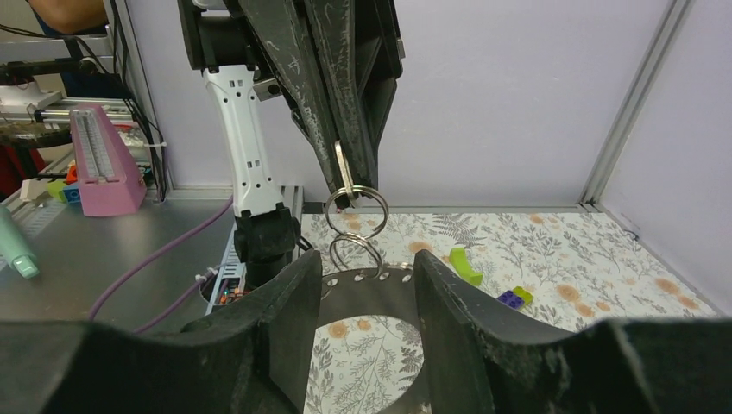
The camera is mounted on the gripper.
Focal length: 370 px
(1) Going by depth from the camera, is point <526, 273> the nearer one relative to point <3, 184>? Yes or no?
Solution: Yes.
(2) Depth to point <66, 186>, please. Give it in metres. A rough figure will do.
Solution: About 0.74 m.
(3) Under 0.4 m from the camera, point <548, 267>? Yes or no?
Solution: No.
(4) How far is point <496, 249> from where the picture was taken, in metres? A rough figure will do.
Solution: About 0.73 m.
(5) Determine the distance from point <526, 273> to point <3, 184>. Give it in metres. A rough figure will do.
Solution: About 2.46 m.
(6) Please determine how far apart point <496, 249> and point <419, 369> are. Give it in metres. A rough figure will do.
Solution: About 0.32 m.
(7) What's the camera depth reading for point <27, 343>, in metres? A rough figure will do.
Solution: About 0.03 m.
